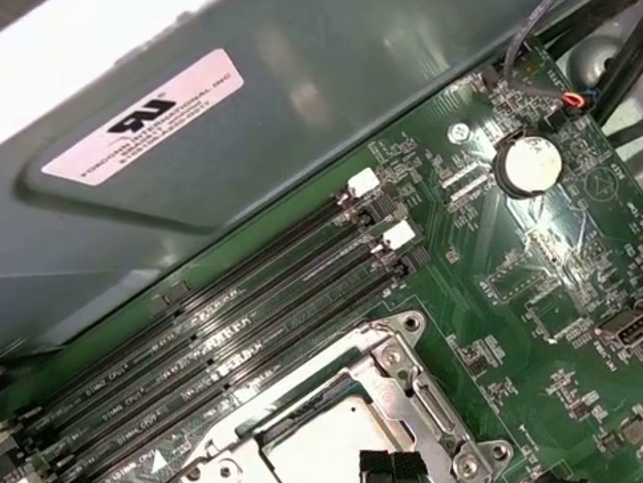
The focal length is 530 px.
Query: The spot at pixel (x=282, y=135) is it farther from camera than the spot at pixel (x=555, y=312)?
Result: No
Query: Find the distance between the spot at pixel (x=497, y=240) and the camera.
Result: 7.3 in
Query: I'd like the distance from the camera to the spot at pixel (x=579, y=337).
Result: 7.2 in
Query: How far do you reckon the spot at pixel (x=440, y=65) is from the spot at pixel (x=555, y=312)?
Result: 3.7 in
Query: Please report the distance between the lens and the spot at pixel (x=340, y=229).
Result: 7.2 in
